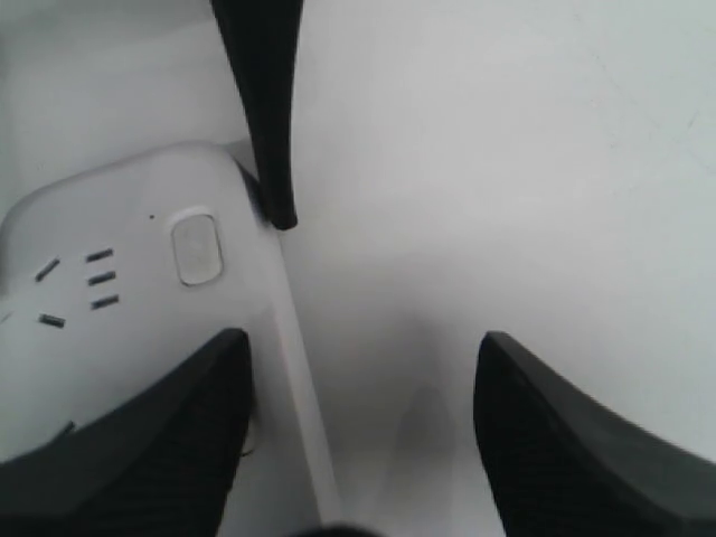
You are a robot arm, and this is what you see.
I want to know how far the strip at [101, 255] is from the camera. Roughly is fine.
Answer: About 13 centimetres.
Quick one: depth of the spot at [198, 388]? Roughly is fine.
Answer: Estimated at 9 centimetres.
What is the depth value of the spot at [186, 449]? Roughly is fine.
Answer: It's roughly 8 centimetres from the lens.
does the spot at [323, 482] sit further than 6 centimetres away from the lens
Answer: yes
